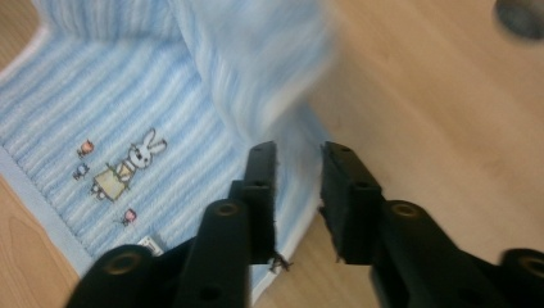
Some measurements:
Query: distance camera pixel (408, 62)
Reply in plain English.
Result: The range from the camera to pixel (408, 62) is 20.7 centimetres.
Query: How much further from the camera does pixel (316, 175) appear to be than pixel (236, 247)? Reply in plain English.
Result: Pixel (316, 175) sits deeper in the scene than pixel (236, 247), by 13.2 centimetres.
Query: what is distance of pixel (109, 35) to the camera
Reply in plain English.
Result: Pixel (109, 35) has a depth from the camera of 21.9 centimetres.
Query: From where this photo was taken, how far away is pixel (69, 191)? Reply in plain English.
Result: The distance from the camera to pixel (69, 191) is 20.1 centimetres.
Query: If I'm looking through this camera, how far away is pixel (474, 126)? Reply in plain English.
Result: In camera coordinates, pixel (474, 126) has a depth of 19.6 centimetres.
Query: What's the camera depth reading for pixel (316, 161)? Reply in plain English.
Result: Pixel (316, 161) appears at a camera distance of 19.3 centimetres.
